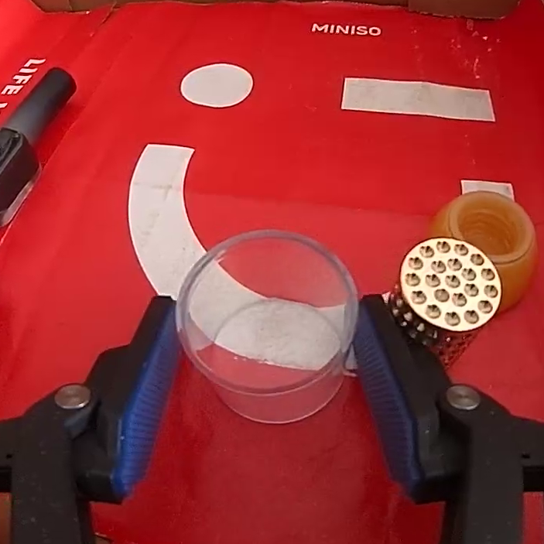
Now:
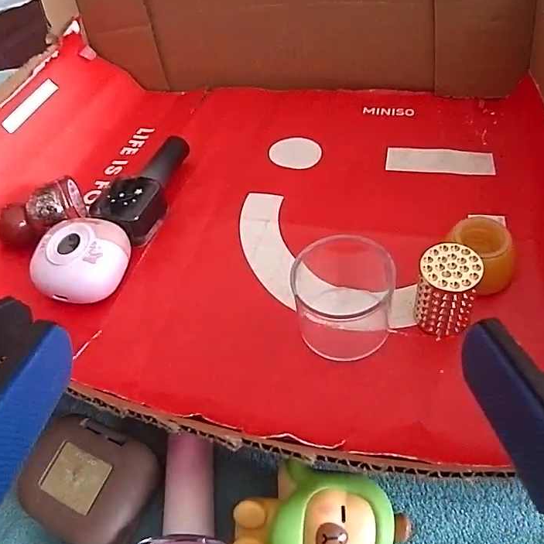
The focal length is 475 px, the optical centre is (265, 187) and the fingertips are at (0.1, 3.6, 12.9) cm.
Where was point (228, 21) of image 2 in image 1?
out of view
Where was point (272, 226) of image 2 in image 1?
[174, 196]
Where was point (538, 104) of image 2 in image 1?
out of view
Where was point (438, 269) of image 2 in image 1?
[428, 284]
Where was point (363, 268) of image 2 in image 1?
[303, 273]
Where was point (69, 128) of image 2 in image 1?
out of view
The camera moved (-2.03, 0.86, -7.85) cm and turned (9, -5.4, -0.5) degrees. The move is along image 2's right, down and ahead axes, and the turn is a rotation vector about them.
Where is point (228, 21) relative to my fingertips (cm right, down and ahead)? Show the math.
Same point in image 1: out of view, so can't triangulate
Depth by eye ≈ 33.2 cm
Right of the camera ≈ -2.7 cm
Down from the camera ≈ -12.2 cm
From the fingertips = (right, down, depth) − fingertips = (-2.7, -12.2, 33.2) − (0.1, 3.6, 12.9) = (-2.8, -15.8, 20.3) cm
Would closing now pinch that exact spot? no
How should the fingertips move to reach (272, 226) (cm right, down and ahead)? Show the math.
Same point in image 1: (174, 196)
Lens distortion: small
Without the rotation = (174, 196) rotated by (-9, 5.4, 0.5) degrees = (218, 270)
Disparity in x = 218 − 272 = -54 px
Pixels from centre = 218 − 265 = -47 px
Depth = (focal length × move right − pixels from centre × move ahead) / disparity = (475 × (-2.03) − (-47) × (-7.85)) / (-54) = (-964.25 − 368.95) / (-54) = -1333.2 / (-54) = 24.7 cm
Right of the camera = (x − centre x) × depth / focal length = (272 − 265) × 24.7 / 475 = 0.4 cm
Down from the camera = (y − centre y) × depth / focal length = (226 − 187) × 24.7 / 475 = 2.0 cm
From the fingertips = (right, down, depth) − fingertips = (0.4, 2.0, 24.7) − (0.1, 3.6, 12.9) = (0.3, -1.6, 11.8) cm
Would closing now pinch that exact spot? no
